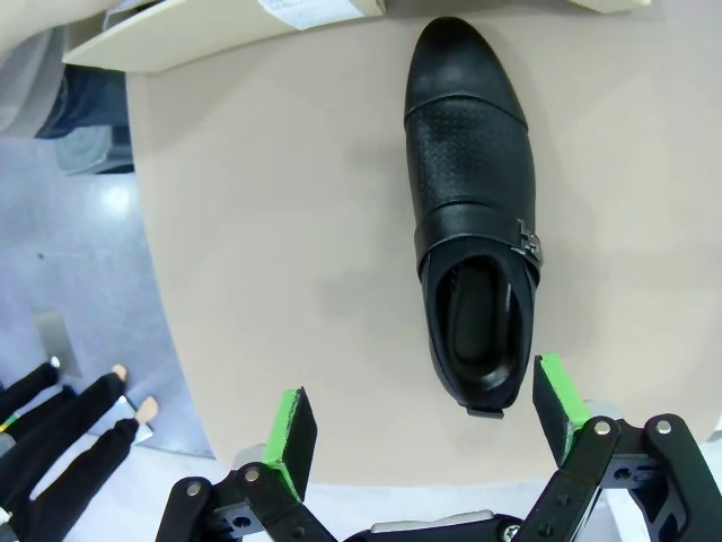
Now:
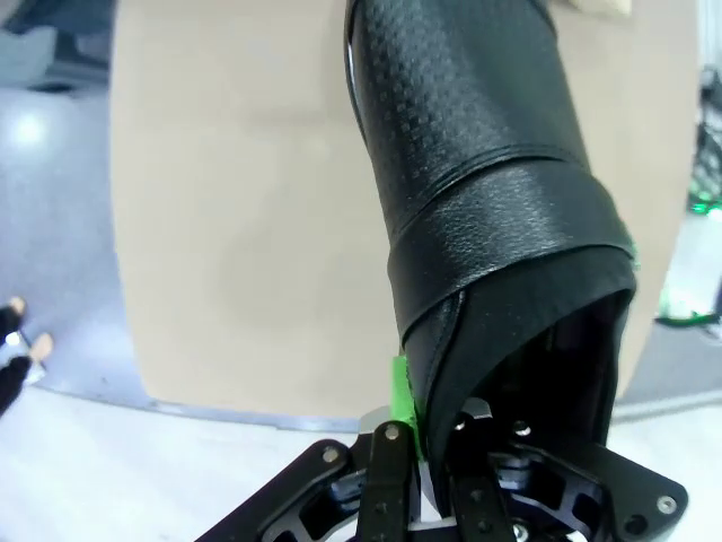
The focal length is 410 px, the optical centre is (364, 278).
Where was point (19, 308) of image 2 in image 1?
[121, 375]
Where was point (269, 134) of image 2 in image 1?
[289, 222]
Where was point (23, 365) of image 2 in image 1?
[129, 427]
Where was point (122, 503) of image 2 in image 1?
out of view
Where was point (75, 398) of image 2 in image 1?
[183, 455]
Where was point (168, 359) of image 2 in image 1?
[235, 438]
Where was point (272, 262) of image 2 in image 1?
[316, 345]
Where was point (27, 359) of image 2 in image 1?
[133, 422]
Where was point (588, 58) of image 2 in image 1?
[617, 65]
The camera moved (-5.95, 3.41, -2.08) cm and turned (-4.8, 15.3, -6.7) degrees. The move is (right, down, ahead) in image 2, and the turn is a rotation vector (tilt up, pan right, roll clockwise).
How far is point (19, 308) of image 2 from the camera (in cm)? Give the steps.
In image 1: (121, 375)
Lens distortion: too large to triangulate
Estimated depth ≈ 135.1 cm
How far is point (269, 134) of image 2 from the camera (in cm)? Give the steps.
In image 1: (289, 222)
Lens distortion: too large to triangulate
Estimated depth ≈ 32.1 cm
